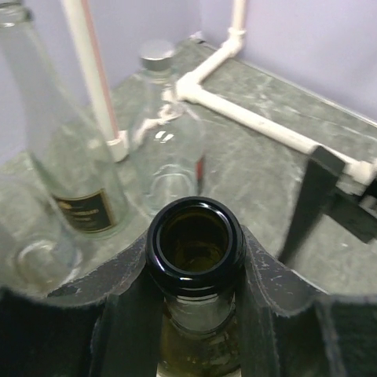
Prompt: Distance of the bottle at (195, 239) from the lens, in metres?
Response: 0.130 metres

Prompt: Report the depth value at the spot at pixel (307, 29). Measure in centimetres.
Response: 60.8 centimetres

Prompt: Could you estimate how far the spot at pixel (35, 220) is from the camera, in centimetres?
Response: 36.2 centimetres

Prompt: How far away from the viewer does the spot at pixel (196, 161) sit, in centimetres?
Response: 40.1 centimetres

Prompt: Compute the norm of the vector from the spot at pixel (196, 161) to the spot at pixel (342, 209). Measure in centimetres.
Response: 20.3 centimetres

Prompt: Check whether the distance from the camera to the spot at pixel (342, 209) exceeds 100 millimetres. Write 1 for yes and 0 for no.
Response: 1

